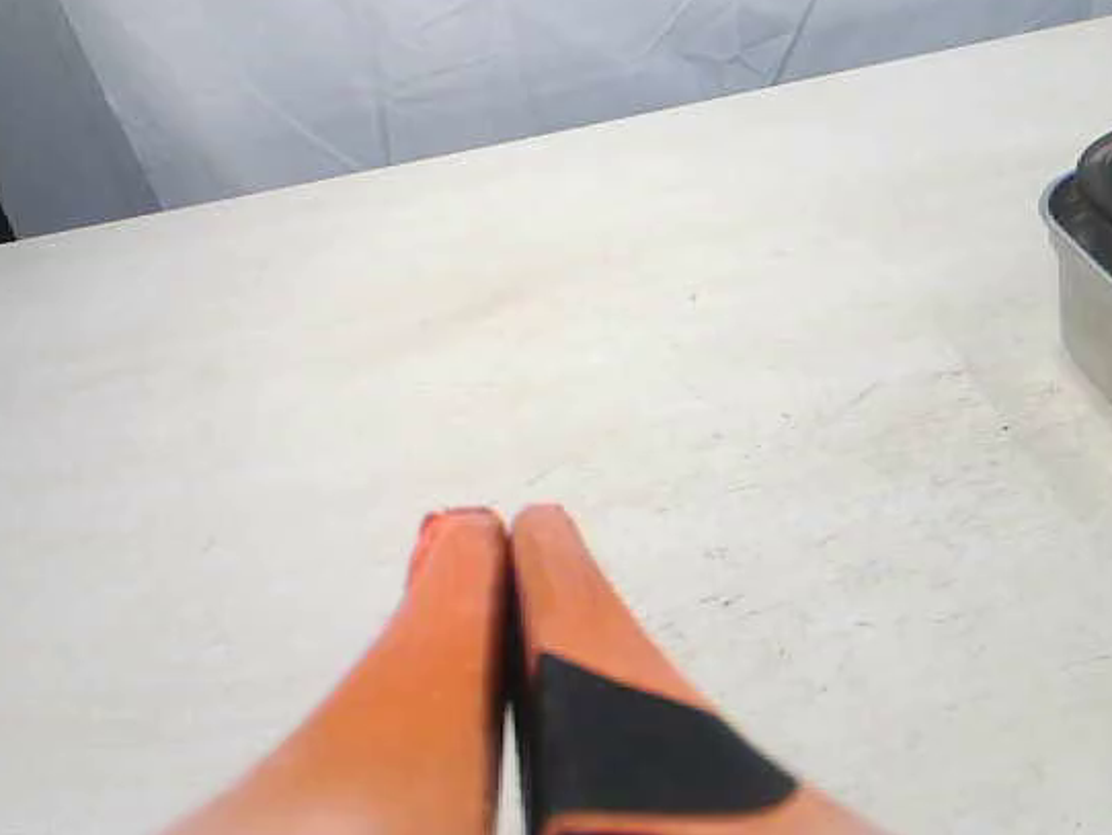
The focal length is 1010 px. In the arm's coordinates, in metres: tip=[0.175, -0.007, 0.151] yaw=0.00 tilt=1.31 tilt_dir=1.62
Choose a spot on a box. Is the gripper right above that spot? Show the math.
Box: pixel (1104, 282)
Spot straight below the gripper: below the image
Gap right in the image ≈ 0.182 m
Gap up in the image ≈ 0.204 m
Image right, in the arm's axes = (cos(yaw), sin(yaw)) = (cos(0.00), sin(0.00)) = (1.000, 0.000)
Image up, in the arm's axes = (-sin(yaw), cos(yaw)) = (0.000, 1.000)
Move = gap right × image right + gap up × image up = 0.182 × (1.000, 0.000) + 0.204 × (0.000, 1.000) = (0.182, 0.204) m
Goal = tip + move = (0.175, -0.007) + (0.182, 0.204) = (0.357, 0.197) m
Distance to move = √(0.182² + 0.204²) = 0.273 m
Lined up (within 0.02 m)? 0.273 ≥ 0.02, so no
